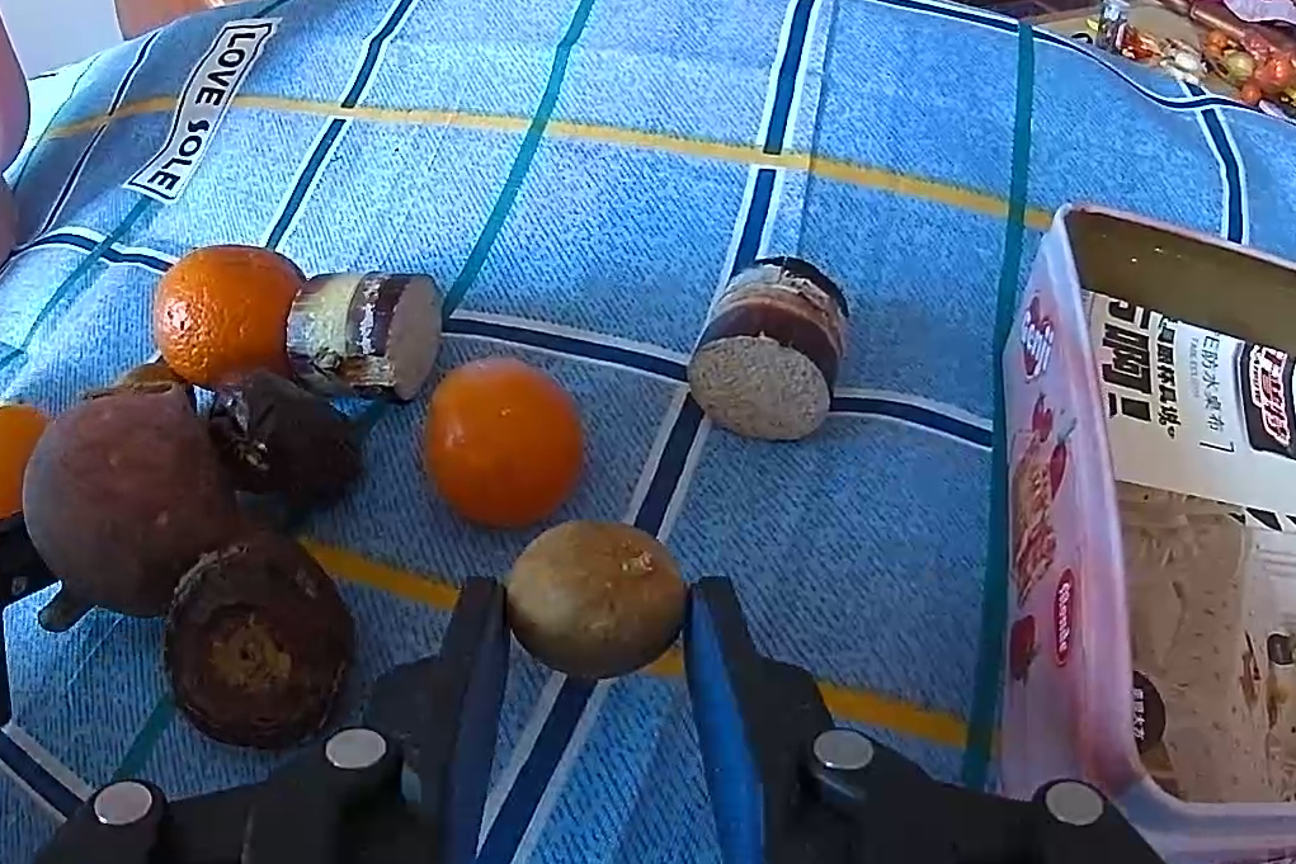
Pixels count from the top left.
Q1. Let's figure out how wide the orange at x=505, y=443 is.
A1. 0.03 meters

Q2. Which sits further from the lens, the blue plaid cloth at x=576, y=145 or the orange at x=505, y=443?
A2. the blue plaid cloth

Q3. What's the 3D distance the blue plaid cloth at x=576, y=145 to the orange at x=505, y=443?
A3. 0.13 meters

